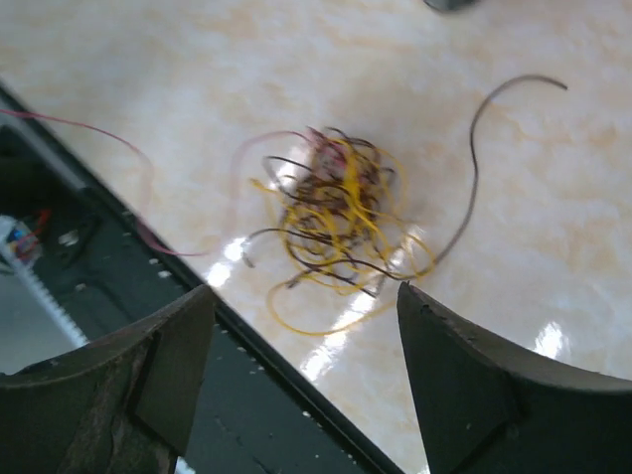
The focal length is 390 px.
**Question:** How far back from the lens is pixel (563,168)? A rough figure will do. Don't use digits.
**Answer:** Twenty-seven centimetres.

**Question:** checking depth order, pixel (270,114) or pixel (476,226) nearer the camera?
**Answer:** Pixel (476,226).

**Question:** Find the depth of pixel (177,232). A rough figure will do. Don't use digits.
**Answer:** Thirty-seven centimetres.

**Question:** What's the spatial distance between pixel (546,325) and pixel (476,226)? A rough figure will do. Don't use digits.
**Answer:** Eight centimetres.

